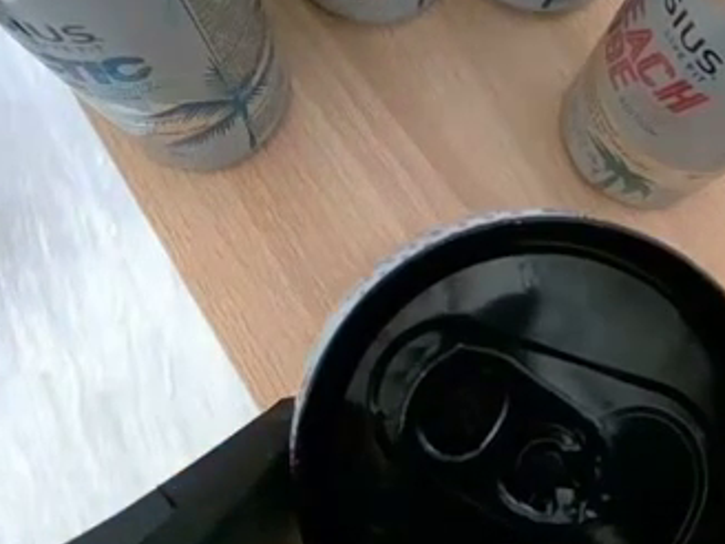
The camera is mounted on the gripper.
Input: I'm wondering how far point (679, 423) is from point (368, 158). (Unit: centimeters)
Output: 17.7 centimeters
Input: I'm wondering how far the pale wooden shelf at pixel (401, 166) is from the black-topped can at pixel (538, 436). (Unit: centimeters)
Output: 17.1 centimeters
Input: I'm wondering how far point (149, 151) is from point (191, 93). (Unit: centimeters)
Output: 5.6 centimeters
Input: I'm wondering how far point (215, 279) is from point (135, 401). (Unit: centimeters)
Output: 16.9 centimeters
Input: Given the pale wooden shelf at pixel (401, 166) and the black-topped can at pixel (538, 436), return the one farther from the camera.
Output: The pale wooden shelf
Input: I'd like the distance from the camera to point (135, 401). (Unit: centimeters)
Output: 38.3 centimeters
